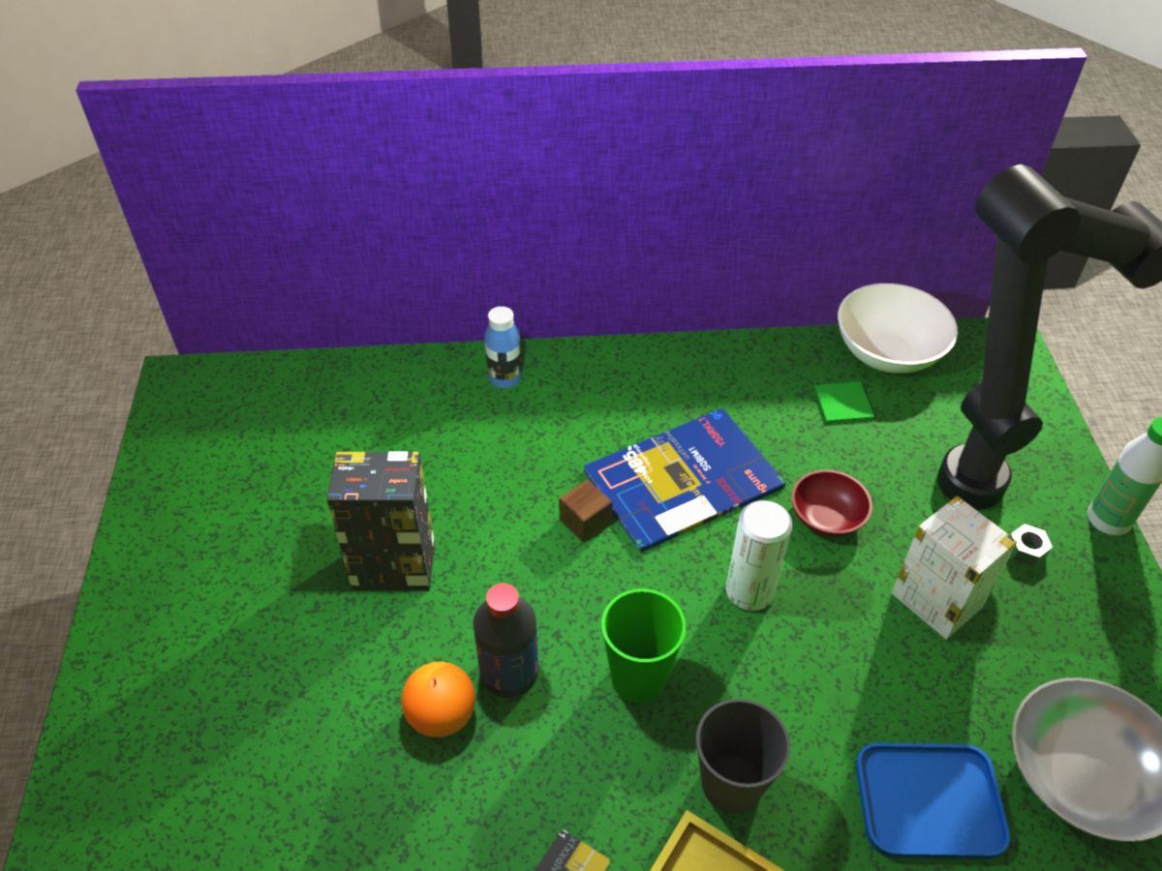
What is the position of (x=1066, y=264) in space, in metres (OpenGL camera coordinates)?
(1.092, 0.384, -2.407)

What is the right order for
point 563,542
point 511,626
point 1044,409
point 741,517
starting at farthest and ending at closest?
point 1044,409
point 563,542
point 741,517
point 511,626

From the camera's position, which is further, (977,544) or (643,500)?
(643,500)

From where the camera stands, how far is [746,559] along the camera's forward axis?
1.094 m

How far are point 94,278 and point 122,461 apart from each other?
1.366m

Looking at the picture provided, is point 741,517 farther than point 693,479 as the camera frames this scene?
No

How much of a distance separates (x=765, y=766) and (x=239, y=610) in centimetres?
57.6

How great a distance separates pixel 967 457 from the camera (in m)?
1.225

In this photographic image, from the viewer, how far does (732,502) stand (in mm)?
1245

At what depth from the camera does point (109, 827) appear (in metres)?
1.002

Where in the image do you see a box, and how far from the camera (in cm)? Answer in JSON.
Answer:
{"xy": [382, 520], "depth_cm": 107.6}

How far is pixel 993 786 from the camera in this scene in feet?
3.367

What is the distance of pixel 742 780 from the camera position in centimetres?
103.2

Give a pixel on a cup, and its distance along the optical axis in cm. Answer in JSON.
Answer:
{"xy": [642, 637], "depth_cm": 110.1}

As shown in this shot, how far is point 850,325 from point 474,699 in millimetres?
721

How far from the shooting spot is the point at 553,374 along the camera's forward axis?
139.4 centimetres

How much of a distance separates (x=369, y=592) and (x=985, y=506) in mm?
712

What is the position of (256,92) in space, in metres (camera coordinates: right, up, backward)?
(-0.387, 0.409, -1.275)

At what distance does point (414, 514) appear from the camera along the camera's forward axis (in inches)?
42.07
